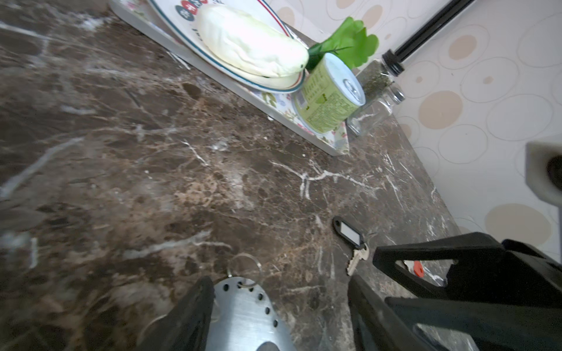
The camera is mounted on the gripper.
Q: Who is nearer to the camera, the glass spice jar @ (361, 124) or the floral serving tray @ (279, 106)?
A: The floral serving tray.
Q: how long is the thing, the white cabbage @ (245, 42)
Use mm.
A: 113 millimeters.
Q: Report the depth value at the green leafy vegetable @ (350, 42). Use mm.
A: 250 millimeters.
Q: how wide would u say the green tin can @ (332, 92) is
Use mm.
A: 90 millimeters.
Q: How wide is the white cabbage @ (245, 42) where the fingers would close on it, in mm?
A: 49 millimeters.
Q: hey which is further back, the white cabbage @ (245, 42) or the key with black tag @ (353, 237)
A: The key with black tag.
